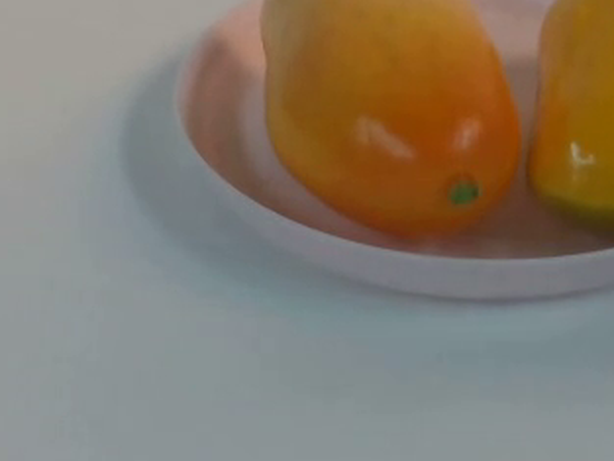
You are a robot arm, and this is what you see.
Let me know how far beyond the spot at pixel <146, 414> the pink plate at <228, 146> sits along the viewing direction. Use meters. 0.077 meters.
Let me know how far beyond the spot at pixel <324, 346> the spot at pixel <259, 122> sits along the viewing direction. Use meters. 0.072 meters.
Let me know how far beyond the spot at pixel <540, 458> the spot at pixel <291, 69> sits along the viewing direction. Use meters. 0.043 meters.
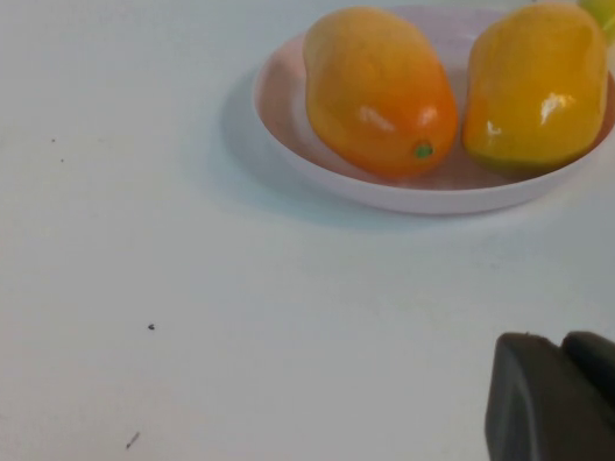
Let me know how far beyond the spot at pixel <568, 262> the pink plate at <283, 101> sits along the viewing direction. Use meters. 0.083 meters.
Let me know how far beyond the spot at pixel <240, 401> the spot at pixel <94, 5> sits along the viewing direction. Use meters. 0.259 meters.
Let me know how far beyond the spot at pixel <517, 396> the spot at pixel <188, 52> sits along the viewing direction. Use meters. 0.362 meters.
